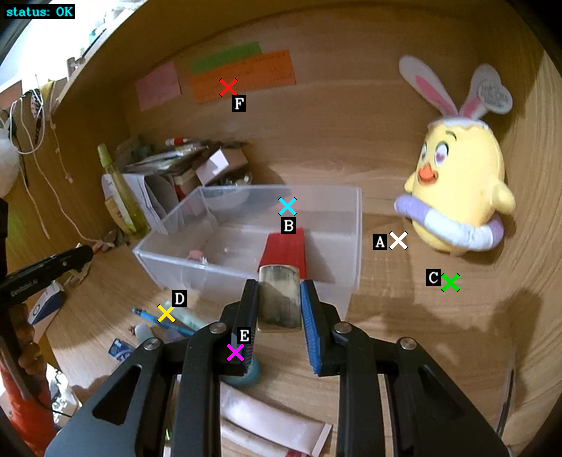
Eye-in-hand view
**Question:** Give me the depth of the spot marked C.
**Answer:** It's roughly 0.200 m from the lens.

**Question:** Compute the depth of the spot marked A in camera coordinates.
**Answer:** Somewhere near 0.276 m.

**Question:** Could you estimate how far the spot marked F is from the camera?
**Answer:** Looks like 0.324 m.

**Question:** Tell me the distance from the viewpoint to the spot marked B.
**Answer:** I'd estimate 0.314 m.

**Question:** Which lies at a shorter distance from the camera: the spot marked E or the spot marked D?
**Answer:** That's the spot marked E.

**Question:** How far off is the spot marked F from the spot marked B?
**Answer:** I get 0.250 m.

